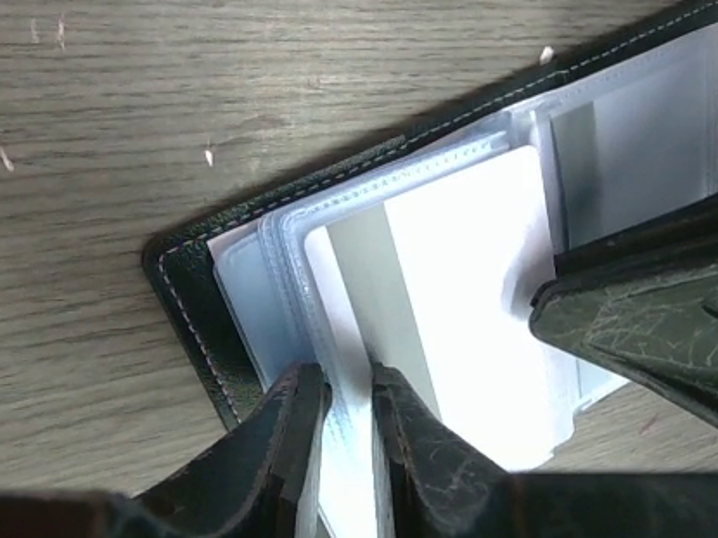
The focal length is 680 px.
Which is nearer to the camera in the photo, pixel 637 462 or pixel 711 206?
pixel 711 206

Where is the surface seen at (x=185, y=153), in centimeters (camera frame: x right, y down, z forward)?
(-3.2, -2.1, 12.6)

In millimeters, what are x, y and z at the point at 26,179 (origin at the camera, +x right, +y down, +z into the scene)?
(-57, -15, 116)

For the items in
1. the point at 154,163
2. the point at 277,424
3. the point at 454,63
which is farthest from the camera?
the point at 454,63

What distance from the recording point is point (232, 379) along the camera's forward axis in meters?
0.145

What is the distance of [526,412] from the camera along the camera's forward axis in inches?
6.80

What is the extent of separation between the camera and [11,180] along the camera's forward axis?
0.115 m

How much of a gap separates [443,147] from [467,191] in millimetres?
11

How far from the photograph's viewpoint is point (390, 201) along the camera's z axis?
0.455 feet

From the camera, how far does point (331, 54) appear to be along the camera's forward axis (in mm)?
132

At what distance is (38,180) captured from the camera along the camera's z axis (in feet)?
0.382

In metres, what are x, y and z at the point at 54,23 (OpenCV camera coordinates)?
(-0.049, -0.039, 0.109)

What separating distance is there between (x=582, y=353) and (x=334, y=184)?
0.067 meters

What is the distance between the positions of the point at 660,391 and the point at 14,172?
136mm

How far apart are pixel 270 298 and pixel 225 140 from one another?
0.034m

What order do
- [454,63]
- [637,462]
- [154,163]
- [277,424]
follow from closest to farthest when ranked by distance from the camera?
1. [277,424]
2. [154,163]
3. [454,63]
4. [637,462]

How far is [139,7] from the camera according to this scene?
0.114m

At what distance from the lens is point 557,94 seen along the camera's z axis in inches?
6.17

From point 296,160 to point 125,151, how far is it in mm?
33

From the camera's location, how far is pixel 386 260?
5.62 inches

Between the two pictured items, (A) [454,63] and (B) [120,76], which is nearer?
(B) [120,76]

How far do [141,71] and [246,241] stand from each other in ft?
0.121

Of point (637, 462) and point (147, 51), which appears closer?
point (147, 51)
